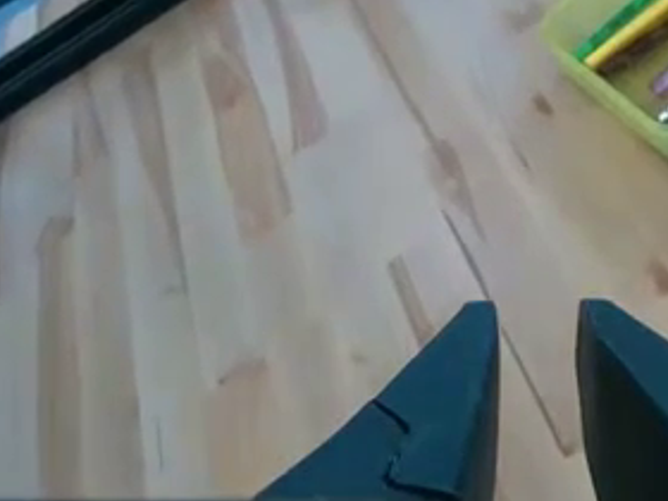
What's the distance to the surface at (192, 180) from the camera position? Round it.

24 in

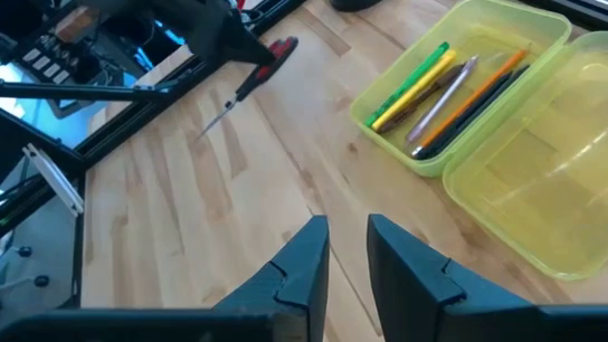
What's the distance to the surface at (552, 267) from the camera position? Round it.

11 in

